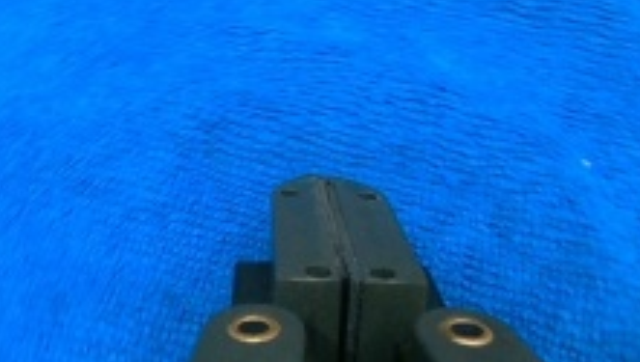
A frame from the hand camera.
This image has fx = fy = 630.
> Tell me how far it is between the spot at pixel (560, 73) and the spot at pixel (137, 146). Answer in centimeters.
approx. 10.6 cm
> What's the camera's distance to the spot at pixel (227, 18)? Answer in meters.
approx. 0.178 m
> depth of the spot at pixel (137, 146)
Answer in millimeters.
approx. 162 mm
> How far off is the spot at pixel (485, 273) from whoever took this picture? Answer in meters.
approx. 0.125 m
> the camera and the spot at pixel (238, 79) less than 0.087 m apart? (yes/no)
no
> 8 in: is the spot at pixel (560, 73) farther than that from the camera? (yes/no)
no
